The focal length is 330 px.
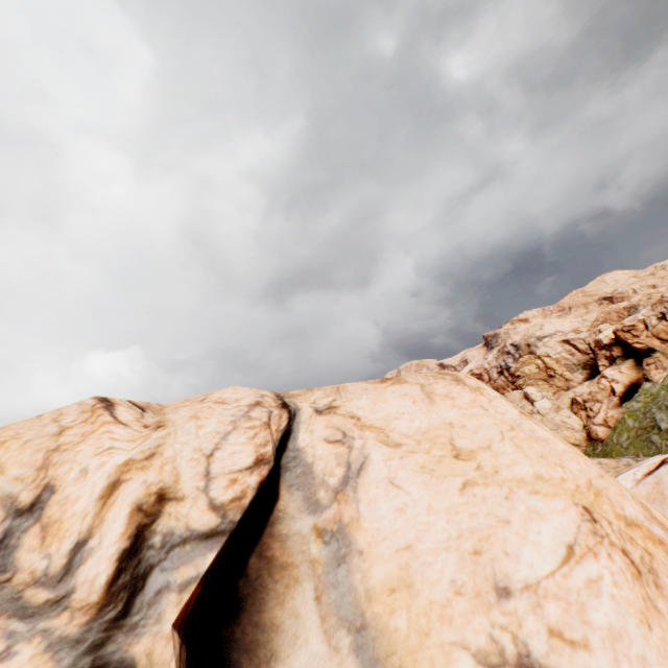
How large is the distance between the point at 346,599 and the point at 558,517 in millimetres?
4326

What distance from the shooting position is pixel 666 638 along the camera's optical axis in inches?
196

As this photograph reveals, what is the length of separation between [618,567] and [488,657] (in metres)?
2.97

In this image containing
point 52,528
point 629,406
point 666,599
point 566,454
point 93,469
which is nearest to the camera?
point 52,528

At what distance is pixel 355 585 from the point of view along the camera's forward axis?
5.25 m

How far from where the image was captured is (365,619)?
4.88m

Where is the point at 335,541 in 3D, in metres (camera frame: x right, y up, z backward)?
(0.03, -3.60, -5.80)

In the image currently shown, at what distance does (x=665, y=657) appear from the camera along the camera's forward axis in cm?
477

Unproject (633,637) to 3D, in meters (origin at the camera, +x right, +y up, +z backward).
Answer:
(4.36, -4.42, -4.87)

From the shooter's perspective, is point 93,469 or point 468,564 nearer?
point 93,469

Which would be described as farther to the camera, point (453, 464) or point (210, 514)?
point (453, 464)

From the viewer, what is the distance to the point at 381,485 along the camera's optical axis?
673cm

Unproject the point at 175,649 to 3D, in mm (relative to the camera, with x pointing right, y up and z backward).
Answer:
(-1752, -3499, -3701)

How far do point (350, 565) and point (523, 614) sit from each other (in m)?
2.64

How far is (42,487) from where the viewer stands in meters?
4.54

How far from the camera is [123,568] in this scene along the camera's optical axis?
4.00m

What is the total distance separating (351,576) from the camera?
17.5 feet

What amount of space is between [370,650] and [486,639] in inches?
65.7

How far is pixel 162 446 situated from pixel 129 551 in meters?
1.60

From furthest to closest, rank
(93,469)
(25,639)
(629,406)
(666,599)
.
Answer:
1. (629,406)
2. (666,599)
3. (93,469)
4. (25,639)

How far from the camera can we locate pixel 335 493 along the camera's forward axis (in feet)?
21.6

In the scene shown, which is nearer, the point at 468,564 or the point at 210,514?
the point at 210,514

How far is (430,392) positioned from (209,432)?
6.39 metres
